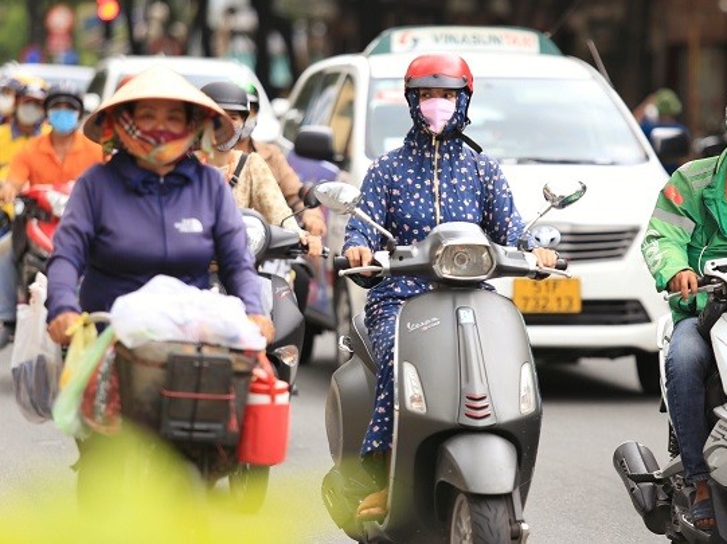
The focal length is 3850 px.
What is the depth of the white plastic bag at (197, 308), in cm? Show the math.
Edges: (110, 326), (259, 328)
Actual span ≈ 36.8 cm
Span in the image = sqrt((259 - 110)^2 + (328 - 326)^2) = 149 px
Depth = focal length * actual span / span in the image = 3850 * 36.8 / 149 = 950.9 cm
